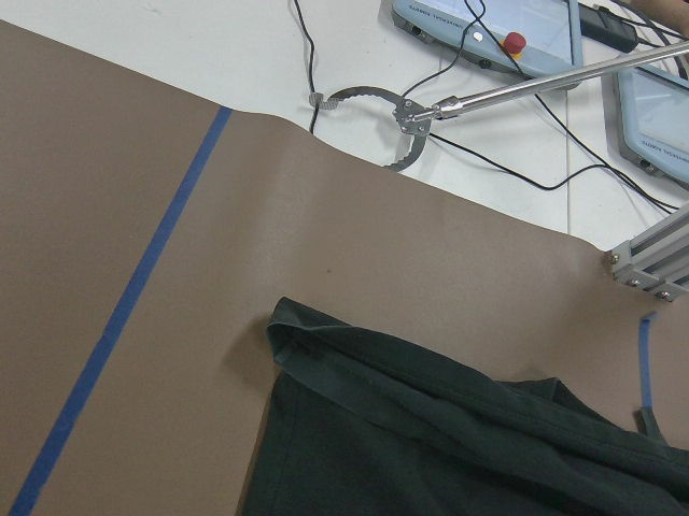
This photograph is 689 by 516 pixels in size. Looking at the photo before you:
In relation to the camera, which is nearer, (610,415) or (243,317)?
(243,317)

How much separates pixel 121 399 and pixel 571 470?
0.293 meters

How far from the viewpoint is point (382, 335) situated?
332 millimetres

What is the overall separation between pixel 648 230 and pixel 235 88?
0.445 metres

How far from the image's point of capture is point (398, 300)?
382mm

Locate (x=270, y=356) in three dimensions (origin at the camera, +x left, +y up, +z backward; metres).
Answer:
(0.050, -0.064, -0.334)

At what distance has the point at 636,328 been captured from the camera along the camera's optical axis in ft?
1.431

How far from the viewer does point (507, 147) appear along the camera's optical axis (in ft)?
2.171

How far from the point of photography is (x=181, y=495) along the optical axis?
28.1cm

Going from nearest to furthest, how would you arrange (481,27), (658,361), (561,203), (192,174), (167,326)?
1. (167,326)
2. (192,174)
3. (658,361)
4. (561,203)
5. (481,27)

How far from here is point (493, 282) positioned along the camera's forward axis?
414 mm

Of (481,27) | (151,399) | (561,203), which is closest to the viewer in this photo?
(151,399)

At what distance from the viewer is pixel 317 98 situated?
1.924 feet

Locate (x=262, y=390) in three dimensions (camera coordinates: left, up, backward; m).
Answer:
(0.053, -0.084, -0.322)

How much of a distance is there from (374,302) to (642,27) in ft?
2.935

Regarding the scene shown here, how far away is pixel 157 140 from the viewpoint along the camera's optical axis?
1.255 ft

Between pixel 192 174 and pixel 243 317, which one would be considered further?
pixel 192 174

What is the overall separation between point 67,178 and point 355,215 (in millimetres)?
211

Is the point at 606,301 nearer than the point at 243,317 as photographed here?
No

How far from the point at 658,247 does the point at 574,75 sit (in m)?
0.349

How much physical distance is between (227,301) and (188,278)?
0.099 feet

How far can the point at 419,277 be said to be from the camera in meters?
0.396

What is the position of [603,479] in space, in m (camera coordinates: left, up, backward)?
(-0.176, -0.150, -0.340)
